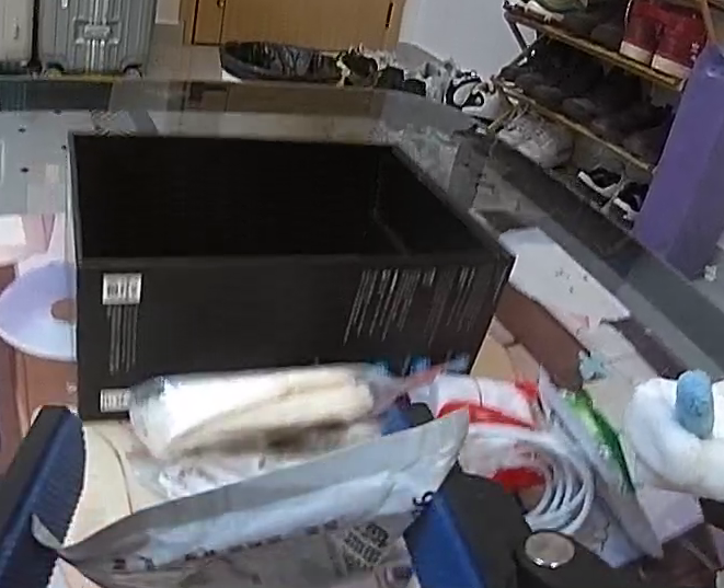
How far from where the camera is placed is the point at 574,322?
1.311 ft

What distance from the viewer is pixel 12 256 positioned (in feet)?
1.044

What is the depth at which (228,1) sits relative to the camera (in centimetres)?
232.7

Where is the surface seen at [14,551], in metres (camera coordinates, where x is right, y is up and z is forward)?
(-0.043, -0.034, 0.073)

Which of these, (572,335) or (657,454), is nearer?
(657,454)

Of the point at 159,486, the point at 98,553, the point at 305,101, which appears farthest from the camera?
the point at 305,101

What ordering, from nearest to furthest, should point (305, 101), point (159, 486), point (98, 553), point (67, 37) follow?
point (98, 553)
point (159, 486)
point (305, 101)
point (67, 37)

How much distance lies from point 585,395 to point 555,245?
0.173 meters

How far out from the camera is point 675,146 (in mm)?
1409

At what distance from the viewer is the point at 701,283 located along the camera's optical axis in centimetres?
159.2

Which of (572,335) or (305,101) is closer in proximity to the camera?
(572,335)

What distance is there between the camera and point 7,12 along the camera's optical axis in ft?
5.102

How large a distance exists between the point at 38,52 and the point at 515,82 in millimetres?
1389

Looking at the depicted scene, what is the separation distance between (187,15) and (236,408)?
2.419 metres

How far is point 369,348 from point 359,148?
0.129 meters

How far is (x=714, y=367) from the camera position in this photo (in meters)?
0.400

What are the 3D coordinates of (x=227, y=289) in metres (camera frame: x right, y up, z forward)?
(-0.046, 0.001, 0.227)

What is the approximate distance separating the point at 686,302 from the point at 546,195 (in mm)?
170

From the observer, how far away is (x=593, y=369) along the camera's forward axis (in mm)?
362

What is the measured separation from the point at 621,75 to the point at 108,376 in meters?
1.831

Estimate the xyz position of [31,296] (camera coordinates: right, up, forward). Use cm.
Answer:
(-15.8, -0.3, 29.7)

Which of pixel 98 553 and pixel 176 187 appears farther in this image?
pixel 176 187

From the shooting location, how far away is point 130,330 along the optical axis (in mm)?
223
